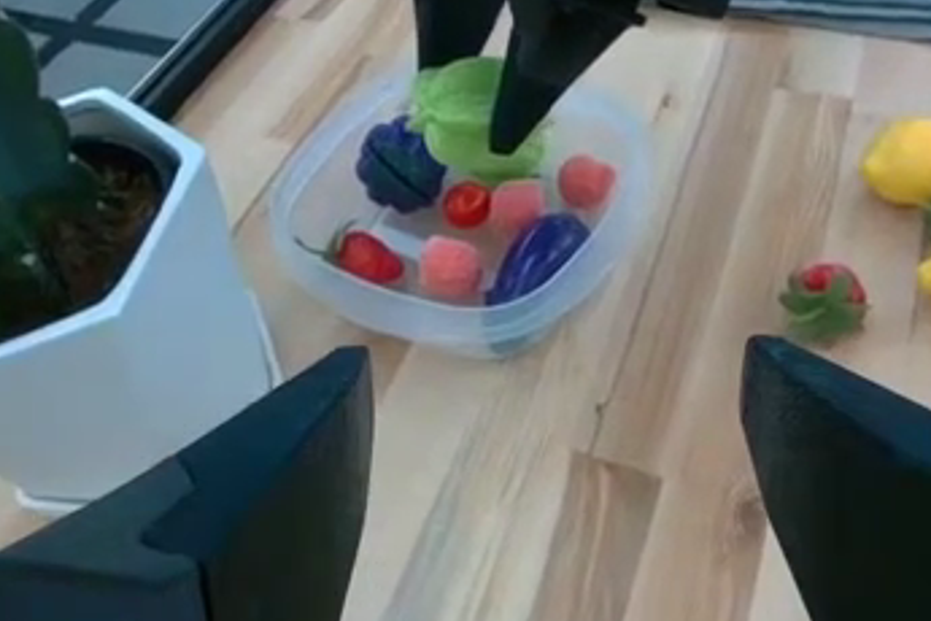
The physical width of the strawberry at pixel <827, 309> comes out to 0.033 metres.
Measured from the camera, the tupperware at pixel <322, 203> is 0.466 metres away.
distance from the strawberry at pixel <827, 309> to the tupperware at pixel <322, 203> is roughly 0.255 metres
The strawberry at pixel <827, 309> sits 0.383 metres from the camera.
